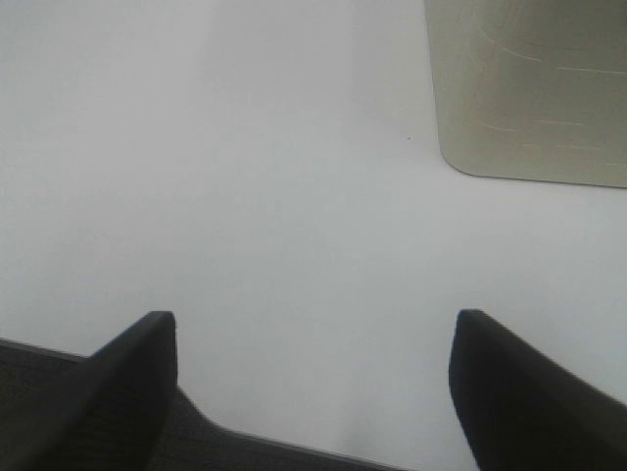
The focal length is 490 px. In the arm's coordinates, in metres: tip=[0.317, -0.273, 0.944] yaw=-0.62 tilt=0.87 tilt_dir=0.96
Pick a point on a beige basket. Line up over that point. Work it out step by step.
Beige basket: at (529, 89)
Where the gripper would land: (306, 435)
Gap right in the picture ≈ 0.146 m
Gap up in the picture ≈ 0.204 m
Picture right, in the arm's axes = (cos(yaw), sin(yaw)) = (cos(-0.62), sin(-0.62)) = (0.814, -0.581)
Picture up, in the arm's axes = (-sin(yaw), cos(yaw)) = (0.581, 0.814)
Move = gap right * picture right + gap up * picture up = 0.146 * (0.814, -0.581) + 0.204 * (0.581, 0.814) = (0.237, 0.081) m
New position = tip + move = (0.317, -0.273) + (0.237, 0.081) = (0.554, -0.192) m
Distance to move = sqrt(0.237^2 + 0.081^2) = 0.250 m
Lined up before moving (within 0.02 m)? 0.250 >= 0.02, so no
